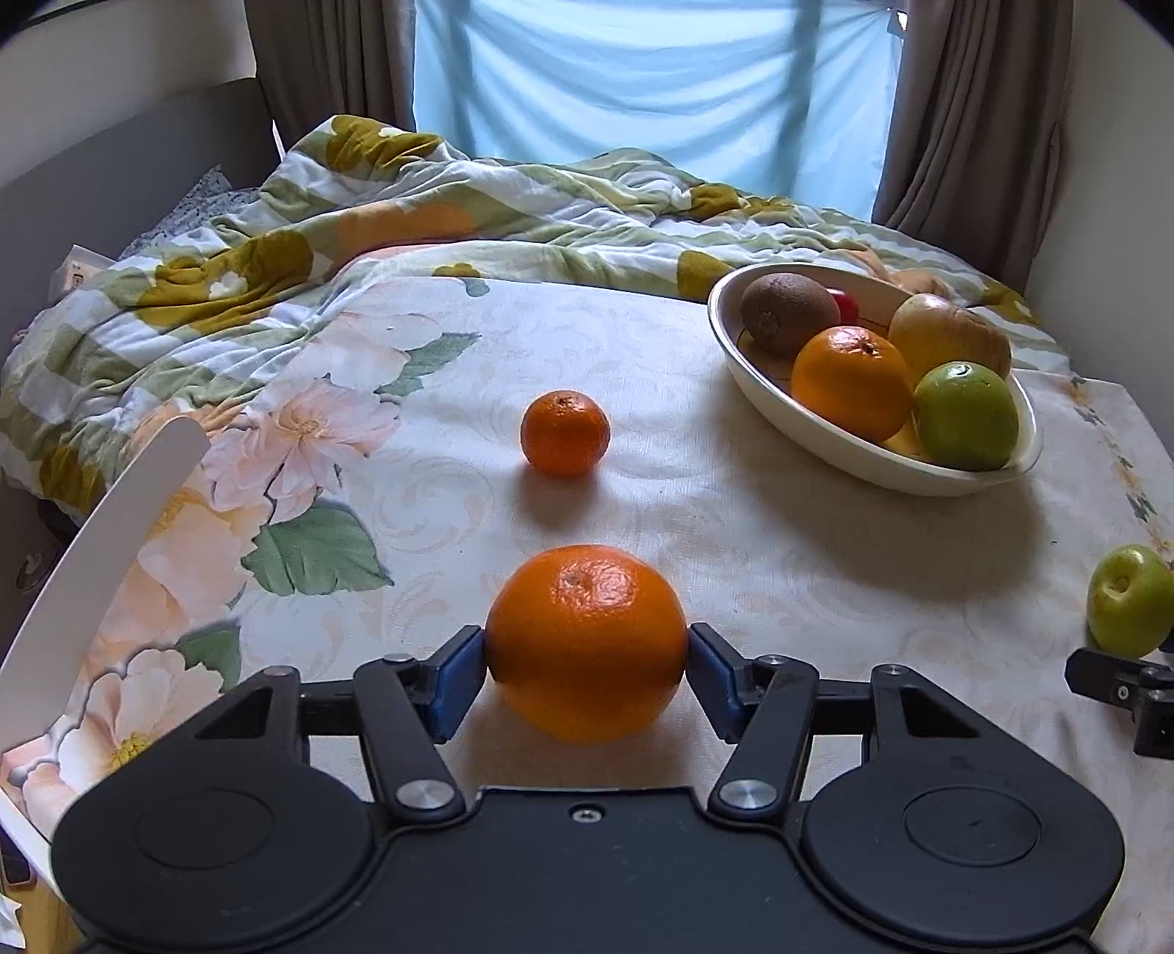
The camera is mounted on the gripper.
> Verify: width of the large orange at 585,630 > 0.07 metres? Return a boolean.
false
> Can you tell me whether the green apple at 963,409 or the large orange at 585,630 is closer to the camera?
the large orange
> How far is the green apple at 963,409 away from the white bowl at 874,465?
approx. 0.05 metres
